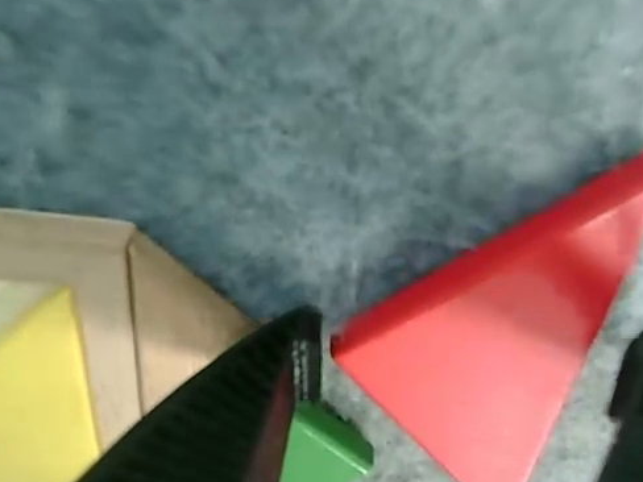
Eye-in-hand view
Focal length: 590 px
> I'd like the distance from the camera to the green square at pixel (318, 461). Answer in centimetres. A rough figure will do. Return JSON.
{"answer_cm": 13}
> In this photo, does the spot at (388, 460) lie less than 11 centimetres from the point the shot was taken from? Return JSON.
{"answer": false}
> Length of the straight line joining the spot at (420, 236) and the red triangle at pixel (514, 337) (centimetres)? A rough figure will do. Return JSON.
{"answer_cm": 3}
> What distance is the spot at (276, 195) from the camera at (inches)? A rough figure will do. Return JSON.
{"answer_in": 4}
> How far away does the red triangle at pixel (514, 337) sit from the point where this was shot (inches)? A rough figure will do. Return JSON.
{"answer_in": 4}
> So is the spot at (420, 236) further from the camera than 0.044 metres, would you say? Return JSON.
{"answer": true}
